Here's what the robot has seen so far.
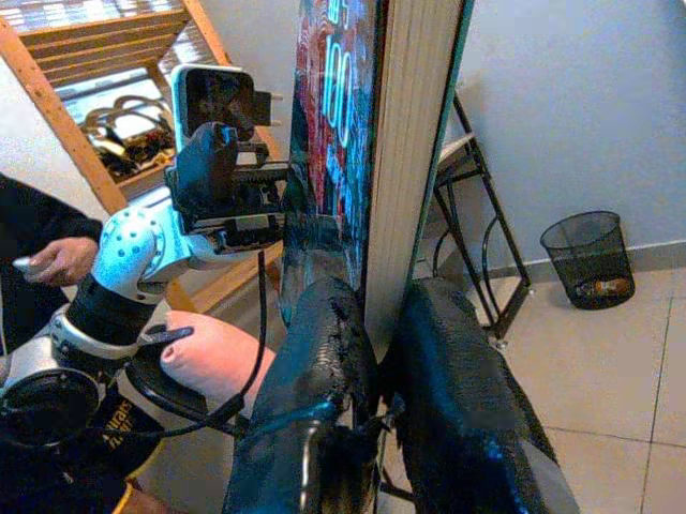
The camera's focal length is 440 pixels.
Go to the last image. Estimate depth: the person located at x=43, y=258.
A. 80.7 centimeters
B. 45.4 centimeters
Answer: A.
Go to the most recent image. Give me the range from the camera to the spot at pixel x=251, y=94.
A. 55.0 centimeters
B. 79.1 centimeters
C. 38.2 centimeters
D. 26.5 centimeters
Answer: D.
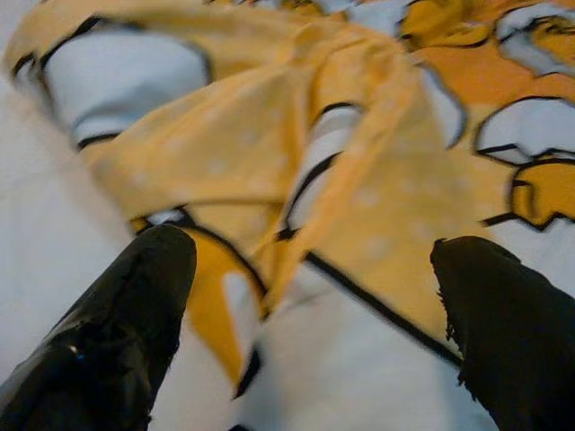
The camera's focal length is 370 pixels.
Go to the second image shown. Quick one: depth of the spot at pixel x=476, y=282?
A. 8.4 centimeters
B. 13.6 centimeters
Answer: A.
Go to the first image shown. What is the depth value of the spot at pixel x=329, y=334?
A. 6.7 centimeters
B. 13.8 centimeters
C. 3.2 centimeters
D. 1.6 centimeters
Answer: A.
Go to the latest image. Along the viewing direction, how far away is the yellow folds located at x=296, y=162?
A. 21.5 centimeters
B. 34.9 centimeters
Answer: A.
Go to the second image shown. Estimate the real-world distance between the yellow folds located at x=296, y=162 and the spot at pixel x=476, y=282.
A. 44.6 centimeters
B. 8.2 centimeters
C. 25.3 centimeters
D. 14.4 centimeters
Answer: D.
